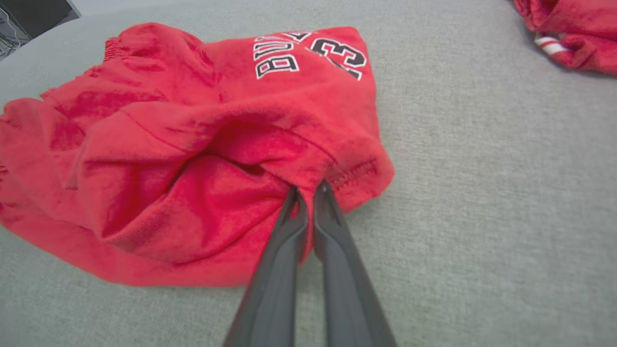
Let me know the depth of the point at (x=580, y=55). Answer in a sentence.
Looking through the camera, the point at (x=580, y=55) is about 16.7 centimetres away.

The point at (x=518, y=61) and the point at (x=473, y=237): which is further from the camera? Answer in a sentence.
Ranking the point at (x=518, y=61) and the point at (x=473, y=237) by depth, the farther comes out as the point at (x=518, y=61).

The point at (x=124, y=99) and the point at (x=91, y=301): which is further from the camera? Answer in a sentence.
When the point at (x=124, y=99) and the point at (x=91, y=301) are compared by camera distance, the farther is the point at (x=124, y=99).

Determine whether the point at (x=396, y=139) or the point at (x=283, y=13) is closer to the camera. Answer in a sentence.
Out of the point at (x=396, y=139) and the point at (x=283, y=13), closest to the camera is the point at (x=396, y=139).

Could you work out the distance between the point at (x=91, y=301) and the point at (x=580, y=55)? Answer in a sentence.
Between the point at (x=91, y=301) and the point at (x=580, y=55), the distance is 35.8 centimetres.

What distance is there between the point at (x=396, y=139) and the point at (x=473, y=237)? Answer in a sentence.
Going straight from the point at (x=396, y=139) to the point at (x=473, y=237) covers 7.1 centimetres.

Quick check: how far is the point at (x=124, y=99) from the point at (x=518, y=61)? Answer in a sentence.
The distance of the point at (x=124, y=99) from the point at (x=518, y=61) is about 30.4 centimetres.

